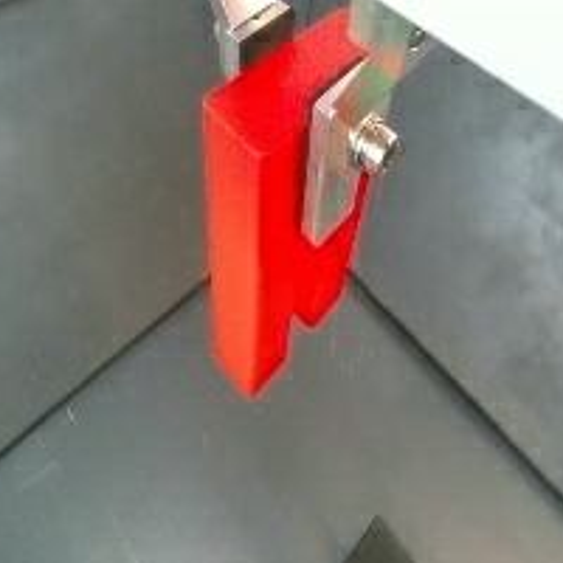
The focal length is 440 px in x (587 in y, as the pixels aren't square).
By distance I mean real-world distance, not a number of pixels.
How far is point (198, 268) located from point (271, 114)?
28.3 cm

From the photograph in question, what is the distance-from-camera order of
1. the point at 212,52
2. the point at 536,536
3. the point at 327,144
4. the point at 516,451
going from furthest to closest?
the point at 212,52 > the point at 516,451 > the point at 536,536 > the point at 327,144

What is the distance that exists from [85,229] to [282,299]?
23.4 cm

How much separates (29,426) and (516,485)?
0.370m

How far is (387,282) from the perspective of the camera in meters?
0.395

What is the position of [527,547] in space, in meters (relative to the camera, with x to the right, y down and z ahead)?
(0.174, 0.141, 0.320)

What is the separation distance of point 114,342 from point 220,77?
0.197 meters

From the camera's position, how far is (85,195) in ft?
1.105

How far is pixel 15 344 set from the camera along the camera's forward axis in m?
0.317

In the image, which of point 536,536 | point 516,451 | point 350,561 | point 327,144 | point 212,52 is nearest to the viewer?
point 327,144

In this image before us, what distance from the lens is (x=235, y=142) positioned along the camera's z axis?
0.120m

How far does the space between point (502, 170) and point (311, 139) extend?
284 millimetres

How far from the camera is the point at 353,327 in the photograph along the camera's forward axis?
0.393 m

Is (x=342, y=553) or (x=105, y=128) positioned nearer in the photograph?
(x=342, y=553)

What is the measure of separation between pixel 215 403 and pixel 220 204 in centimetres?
23.7

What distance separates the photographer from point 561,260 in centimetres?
33.1

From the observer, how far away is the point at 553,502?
1.102 ft

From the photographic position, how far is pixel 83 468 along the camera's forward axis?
324 mm

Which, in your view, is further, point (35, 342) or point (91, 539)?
point (35, 342)

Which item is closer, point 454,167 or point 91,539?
point 91,539

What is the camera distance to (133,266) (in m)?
0.362

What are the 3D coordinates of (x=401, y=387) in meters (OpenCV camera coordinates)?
(0.099, 0.065, 0.370)

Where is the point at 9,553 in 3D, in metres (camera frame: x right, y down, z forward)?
(-0.187, 0.140, 0.295)
